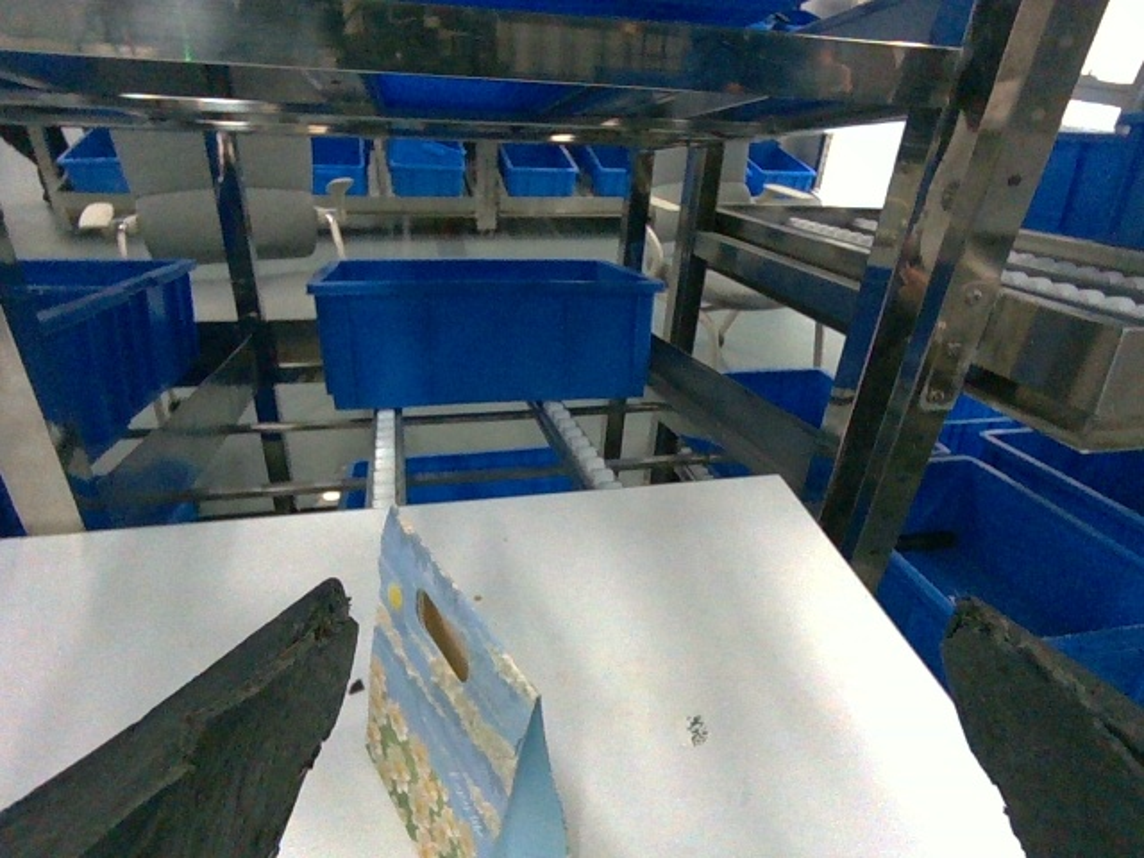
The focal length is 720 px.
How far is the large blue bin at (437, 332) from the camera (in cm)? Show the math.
Real span ≈ 44.1 cm
Opposite edges: (320, 335), (650, 328)
Span in pixels = √((650 - 320)² + (335 - 328)²) = 330 px
Distance = focal length · real span / span in pixels = 720 · 44.1 / 330 = 96.2 cm
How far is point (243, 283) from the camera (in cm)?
113.4
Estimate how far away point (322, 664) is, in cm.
9.2
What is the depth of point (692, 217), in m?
1.145
